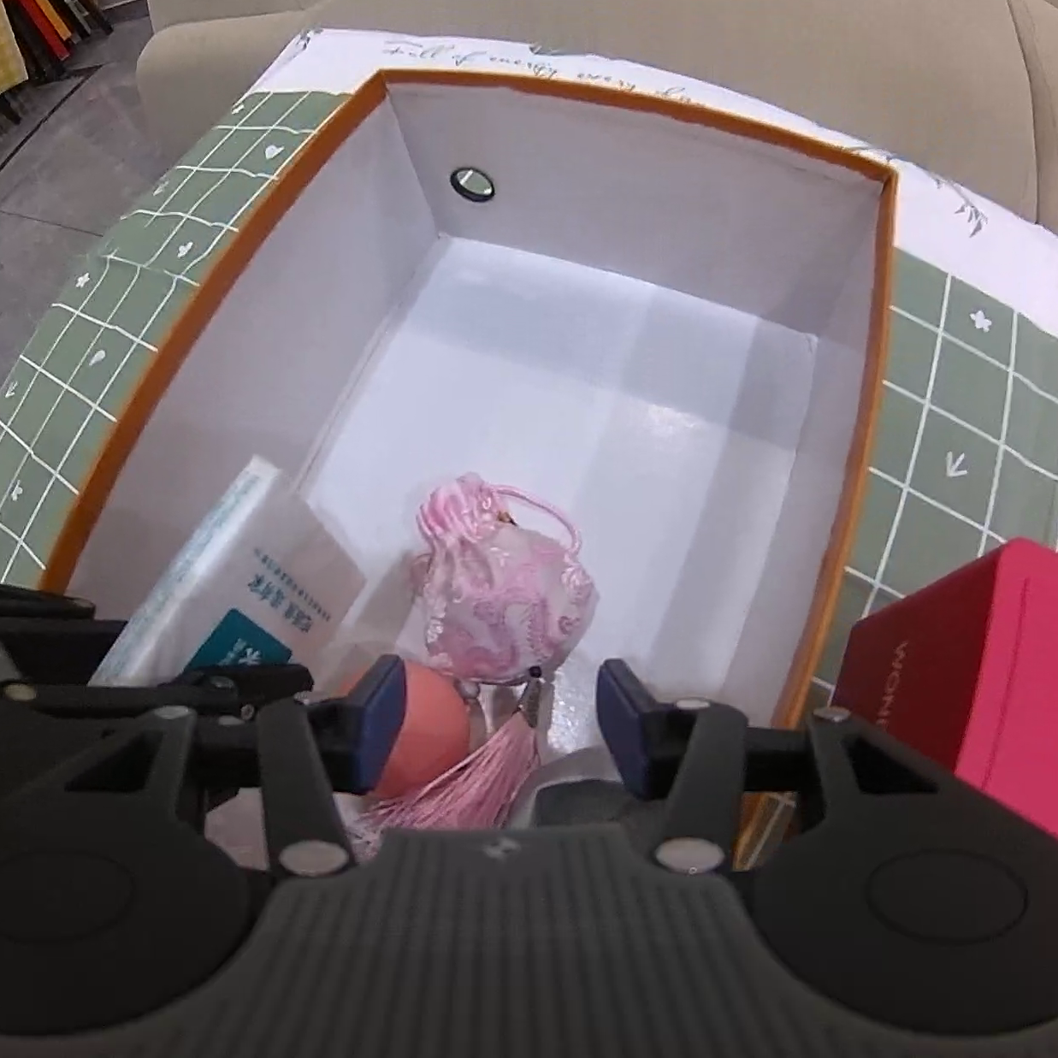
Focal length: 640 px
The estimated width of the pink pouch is six centimetres.
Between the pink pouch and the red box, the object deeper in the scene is the pink pouch.
